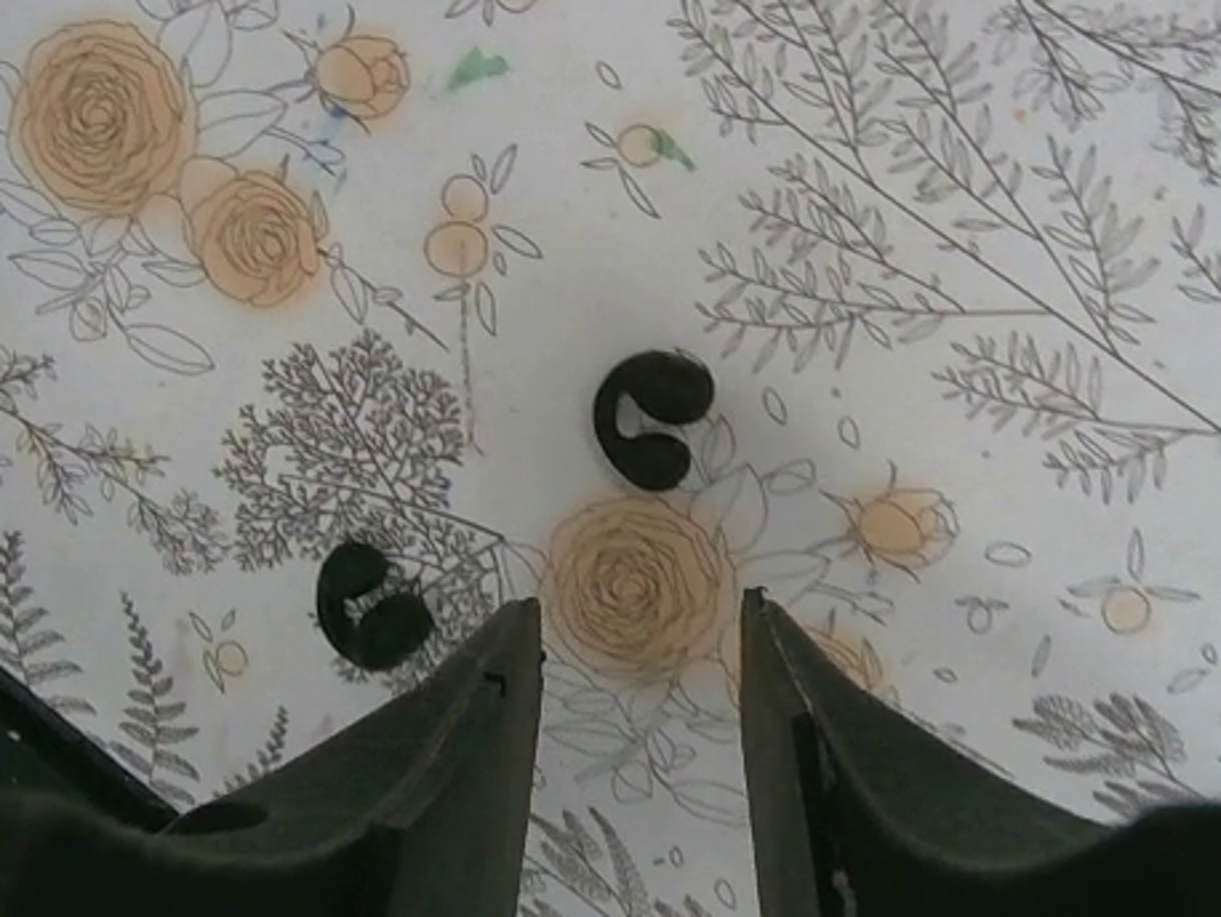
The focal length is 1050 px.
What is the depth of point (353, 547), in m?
0.216
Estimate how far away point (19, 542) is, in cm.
23.1
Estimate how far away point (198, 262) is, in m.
0.217
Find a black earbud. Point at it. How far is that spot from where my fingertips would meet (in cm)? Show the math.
Where the fingertips would meet: pixel (639, 624), depth ≈ 14.9 cm
Black earbud: pixel (667, 385), depth ≈ 20.7 cm
Ahead = object depth - fingertip depth = 20.7 - 14.9 = 5.8 cm
Right of the fingertips ≈ 0.5 cm
Down from the fingertips ≈ -4.0 cm
Straight-line distance = sqrt(ahead^2 + right^2 + down^2) = sqrt(5.8^2 + 0.5^2 + (-4.0)^2) = 7.1 cm
